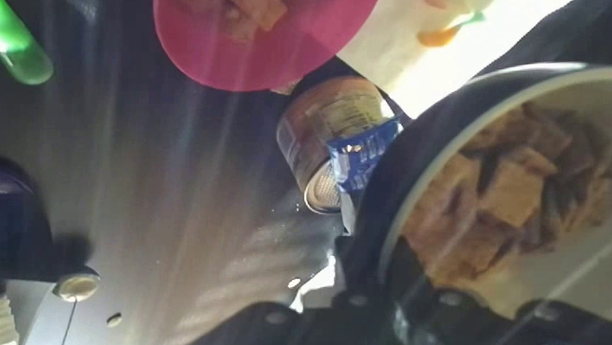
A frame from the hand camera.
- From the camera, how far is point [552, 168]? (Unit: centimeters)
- 19.8 cm
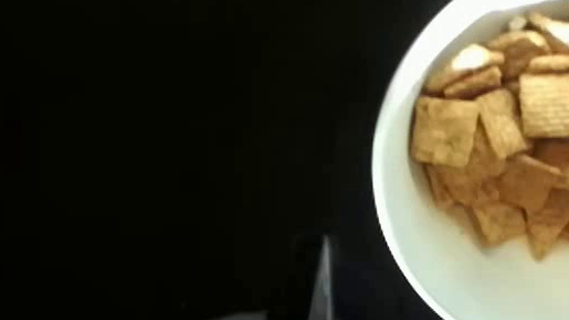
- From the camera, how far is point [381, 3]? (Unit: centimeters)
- 27.1 cm
